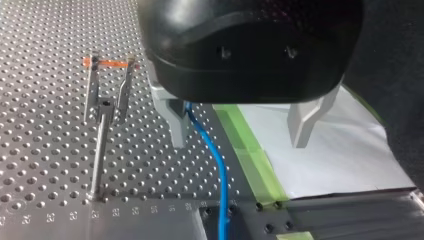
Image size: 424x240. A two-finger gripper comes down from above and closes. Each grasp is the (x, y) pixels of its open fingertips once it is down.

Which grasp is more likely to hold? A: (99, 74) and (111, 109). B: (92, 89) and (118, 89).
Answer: A

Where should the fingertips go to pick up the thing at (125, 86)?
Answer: [[79, 76], [135, 107]]

